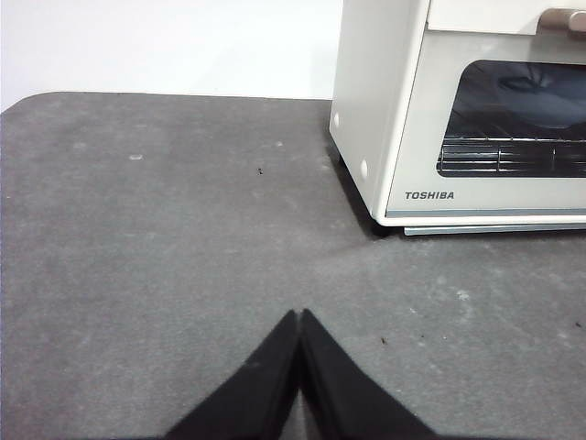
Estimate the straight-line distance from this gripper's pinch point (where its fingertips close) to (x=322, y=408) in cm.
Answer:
5.2

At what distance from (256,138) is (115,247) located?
27.3 cm

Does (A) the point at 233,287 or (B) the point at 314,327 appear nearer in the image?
(B) the point at 314,327

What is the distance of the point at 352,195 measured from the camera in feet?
1.476

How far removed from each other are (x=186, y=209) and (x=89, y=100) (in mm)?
375

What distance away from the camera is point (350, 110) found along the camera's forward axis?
1.379ft

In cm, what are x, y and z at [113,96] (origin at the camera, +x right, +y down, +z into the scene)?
(-30.1, -20.0, 67.3)

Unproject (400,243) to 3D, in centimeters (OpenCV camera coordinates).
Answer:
(9.2, 2.1, 38.0)

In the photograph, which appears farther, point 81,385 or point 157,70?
point 157,70

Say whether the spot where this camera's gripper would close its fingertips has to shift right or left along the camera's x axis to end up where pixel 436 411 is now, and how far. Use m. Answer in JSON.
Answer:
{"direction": "right", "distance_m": 0.078}

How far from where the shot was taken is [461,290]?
1.090ft

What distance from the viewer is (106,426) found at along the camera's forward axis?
0.721 feet

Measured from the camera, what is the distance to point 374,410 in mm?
70

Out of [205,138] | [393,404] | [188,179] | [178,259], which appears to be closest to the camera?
[393,404]

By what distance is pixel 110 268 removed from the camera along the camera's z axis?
0.324 metres

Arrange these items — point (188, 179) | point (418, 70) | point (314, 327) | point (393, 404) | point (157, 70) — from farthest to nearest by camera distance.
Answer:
point (157, 70) > point (188, 179) > point (418, 70) > point (314, 327) > point (393, 404)

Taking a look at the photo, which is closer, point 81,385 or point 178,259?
point 81,385

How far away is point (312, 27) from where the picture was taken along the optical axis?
0.662m

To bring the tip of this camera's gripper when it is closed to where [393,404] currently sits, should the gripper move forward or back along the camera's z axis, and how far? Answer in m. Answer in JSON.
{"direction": "back", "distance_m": 0.053}

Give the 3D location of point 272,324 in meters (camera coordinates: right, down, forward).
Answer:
(-0.019, 0.072, 0.287)

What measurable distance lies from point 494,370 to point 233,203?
0.882 feet

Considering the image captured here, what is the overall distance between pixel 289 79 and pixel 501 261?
47.7cm

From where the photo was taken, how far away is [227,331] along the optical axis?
28.0cm

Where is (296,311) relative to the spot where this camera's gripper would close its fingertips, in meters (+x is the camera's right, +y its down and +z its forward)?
(-0.004, 0.035, 0.174)

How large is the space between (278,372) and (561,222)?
37.6 cm

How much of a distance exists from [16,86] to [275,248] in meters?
0.574

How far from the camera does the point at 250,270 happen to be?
333 millimetres
